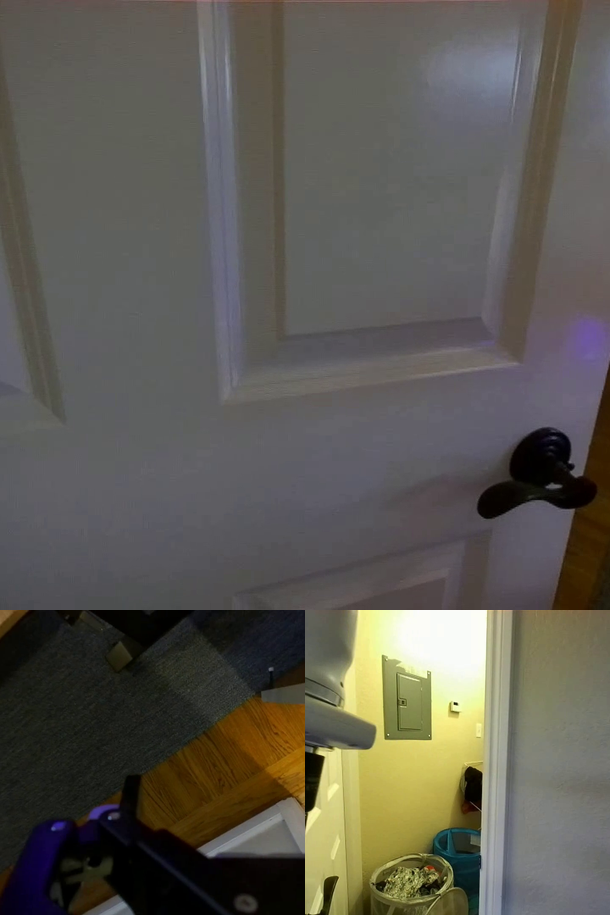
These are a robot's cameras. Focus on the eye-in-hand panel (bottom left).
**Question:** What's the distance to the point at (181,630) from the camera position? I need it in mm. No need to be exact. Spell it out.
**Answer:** One thousand one hundred twenty-nine millimetres.

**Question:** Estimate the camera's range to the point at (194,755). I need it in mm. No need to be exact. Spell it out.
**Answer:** One thousand two hundred twenty-two millimetres.

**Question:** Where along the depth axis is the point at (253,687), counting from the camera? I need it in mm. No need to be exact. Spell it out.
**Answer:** One thousand one hundred twenty-two millimetres.

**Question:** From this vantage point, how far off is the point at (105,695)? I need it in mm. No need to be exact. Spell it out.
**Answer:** One thousand two hundred thirty-nine millimetres.

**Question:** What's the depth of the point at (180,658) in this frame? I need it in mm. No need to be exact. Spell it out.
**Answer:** One thousand one hundred fifty millimetres.

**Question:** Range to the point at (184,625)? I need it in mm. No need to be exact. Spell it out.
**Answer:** One thousand one hundred twenty-two millimetres.

